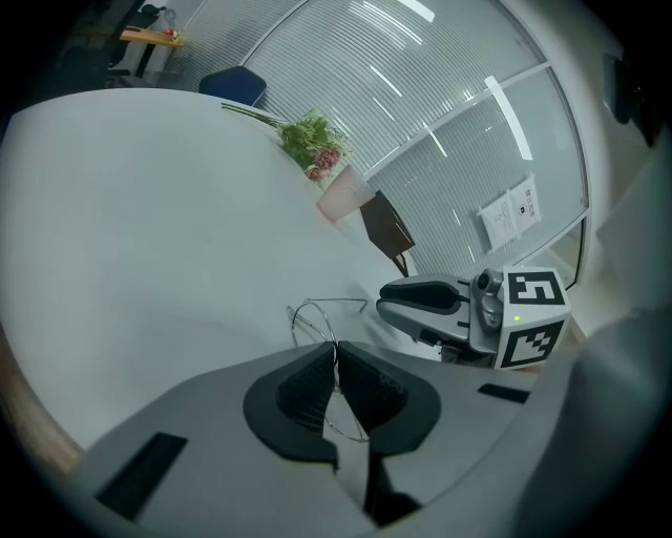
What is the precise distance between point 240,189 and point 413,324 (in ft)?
0.805

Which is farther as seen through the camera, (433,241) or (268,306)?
(433,241)

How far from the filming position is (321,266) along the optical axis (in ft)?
0.693

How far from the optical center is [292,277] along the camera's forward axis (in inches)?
6.44

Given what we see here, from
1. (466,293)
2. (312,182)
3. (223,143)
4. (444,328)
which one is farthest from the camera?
(312,182)

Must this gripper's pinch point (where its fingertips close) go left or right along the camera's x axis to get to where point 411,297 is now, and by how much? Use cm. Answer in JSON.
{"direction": "right", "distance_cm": 9.0}

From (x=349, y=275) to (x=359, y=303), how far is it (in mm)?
47

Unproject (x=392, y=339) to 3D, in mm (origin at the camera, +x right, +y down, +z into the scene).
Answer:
(103, 131, 258)

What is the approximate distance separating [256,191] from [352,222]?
0.873 ft

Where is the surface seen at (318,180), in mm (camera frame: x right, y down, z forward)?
(-37, -208, 354)

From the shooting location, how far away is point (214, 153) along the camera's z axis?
15.4cm

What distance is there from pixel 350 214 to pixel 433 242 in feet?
2.393

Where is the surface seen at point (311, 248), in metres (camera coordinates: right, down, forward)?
(-0.031, -0.024, 0.214)

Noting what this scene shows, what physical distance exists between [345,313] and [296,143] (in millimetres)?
377

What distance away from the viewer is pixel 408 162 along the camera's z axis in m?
0.677

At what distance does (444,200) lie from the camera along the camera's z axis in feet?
2.406

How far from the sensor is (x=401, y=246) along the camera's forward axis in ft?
1.518

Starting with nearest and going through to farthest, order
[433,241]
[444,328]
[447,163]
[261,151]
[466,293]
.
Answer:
1. [444,328]
2. [466,293]
3. [261,151]
4. [447,163]
5. [433,241]

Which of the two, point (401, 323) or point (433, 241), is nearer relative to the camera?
point (401, 323)

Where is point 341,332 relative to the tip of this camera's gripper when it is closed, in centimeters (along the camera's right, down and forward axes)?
(0.1, 2.4, 6.7)

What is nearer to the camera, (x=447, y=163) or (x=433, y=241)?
(x=447, y=163)

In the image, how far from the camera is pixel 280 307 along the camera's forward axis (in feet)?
0.445

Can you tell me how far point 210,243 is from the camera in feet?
0.366

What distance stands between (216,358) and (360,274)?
0.245 meters

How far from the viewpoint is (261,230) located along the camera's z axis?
0.533ft

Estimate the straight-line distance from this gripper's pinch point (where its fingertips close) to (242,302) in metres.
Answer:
0.083

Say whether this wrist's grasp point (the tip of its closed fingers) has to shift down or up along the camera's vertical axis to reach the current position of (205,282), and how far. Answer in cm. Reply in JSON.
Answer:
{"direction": "up", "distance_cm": 4.2}
